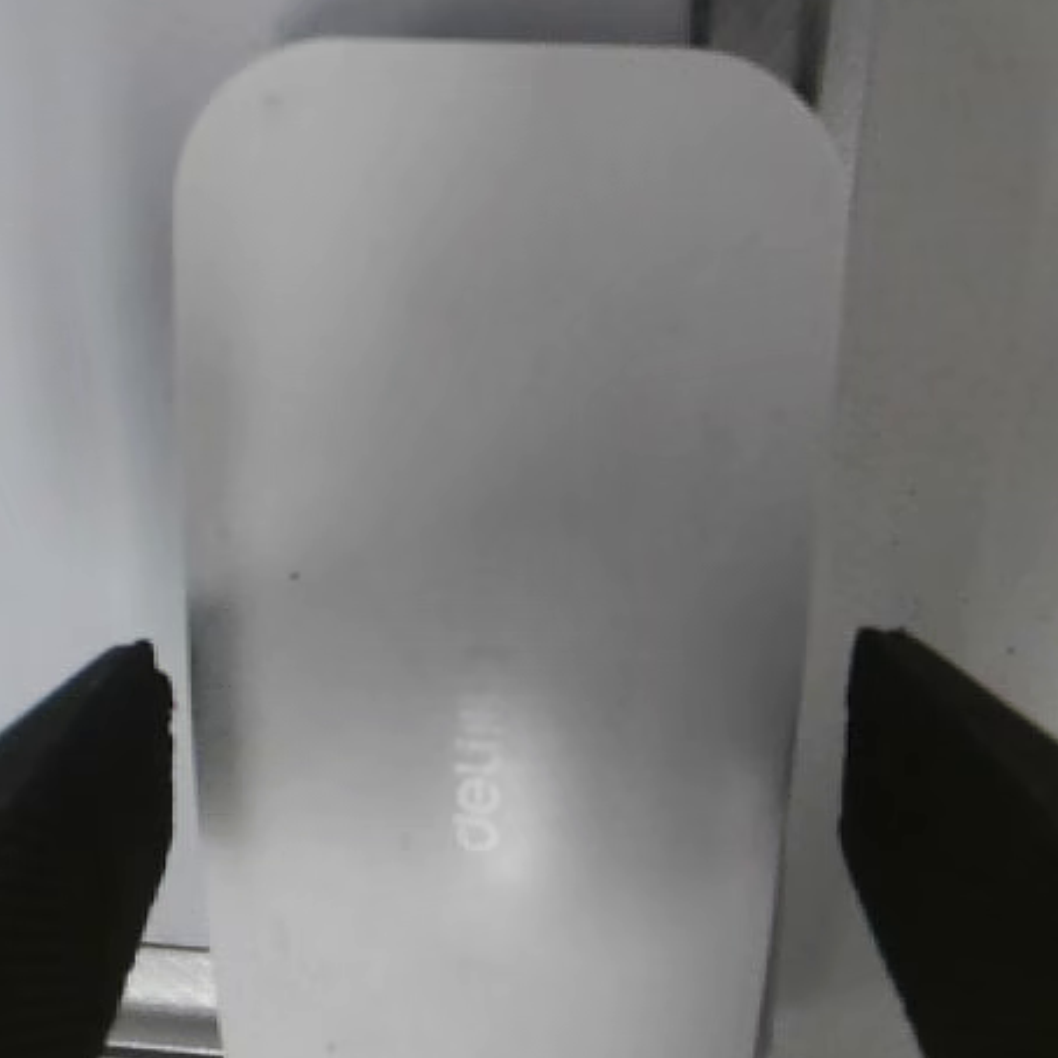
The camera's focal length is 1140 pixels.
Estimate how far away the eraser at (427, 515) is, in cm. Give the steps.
True size ≈ 6.0 cm
Edge pixels: (185, 515), (809, 515)
Size in the image = 809 - 185 = 624 px
Distance = focal length · true size / size in the image = 1140 · 6.0 / 624 = 11.0 cm
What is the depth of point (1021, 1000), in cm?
8.5
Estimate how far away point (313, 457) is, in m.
0.11
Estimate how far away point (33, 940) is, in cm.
8.9
